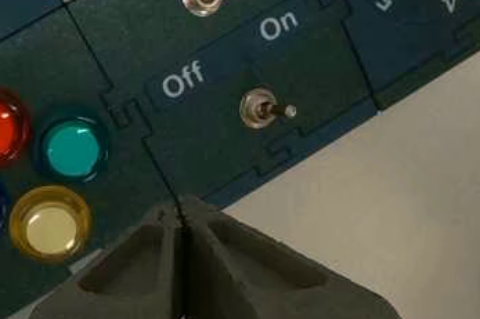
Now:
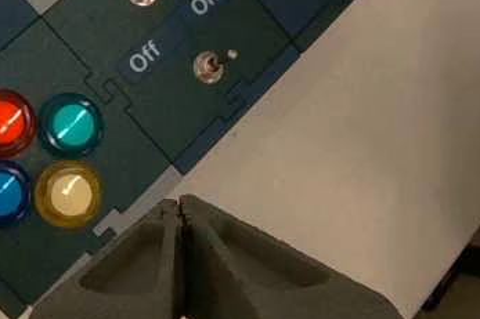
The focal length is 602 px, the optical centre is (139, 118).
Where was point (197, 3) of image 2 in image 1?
[267, 25]
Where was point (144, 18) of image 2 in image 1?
[195, 32]
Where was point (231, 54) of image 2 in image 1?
[290, 102]
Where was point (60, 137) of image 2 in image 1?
[54, 159]
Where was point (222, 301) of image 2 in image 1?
on the gripper
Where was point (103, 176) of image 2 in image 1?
[96, 212]
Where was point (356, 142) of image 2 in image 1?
[410, 193]
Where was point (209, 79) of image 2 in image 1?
[255, 123]
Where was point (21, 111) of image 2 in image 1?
[14, 119]
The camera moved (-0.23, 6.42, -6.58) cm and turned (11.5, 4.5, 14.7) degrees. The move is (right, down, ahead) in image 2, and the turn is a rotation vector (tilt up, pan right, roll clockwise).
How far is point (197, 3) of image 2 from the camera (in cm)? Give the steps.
Same point in image 1: (267, 25)
Lens distortion: small
Without the rotation = (267, 25) rotated by (-11.5, -4.5, -14.7) degrees = (205, 123)
Parallax in y = 123 - 3 = 120 px
Pixels from centre = 123 - 118 = 5 px
Depth = (focal length * move down - pixels from centre * move ahead) / parallax = (602 * 6.42 - 5 * (-6.58)) / 120 = (3864.84 - (-32.9)) / 120 = 3897.74 / 120 = 32.5 cm
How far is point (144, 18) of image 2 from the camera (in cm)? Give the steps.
Same point in image 1: (195, 32)
Lens distortion: small
Without the rotation = (195, 32) rotated by (-11.5, -4.5, -14.7) degrees = (140, 147)
Parallax in y = 147 - 18 = 129 px
Pixels from centre = 147 - 118 = 29 px
Depth = (focal length * move down - pixels from centre * move ahead) / parallax = (602 * 6.42 - 29 * (-6.58)) / 129 = (3864.84 - (-190.82)) / 129 = 4055.66 / 129 = 31.4 cm
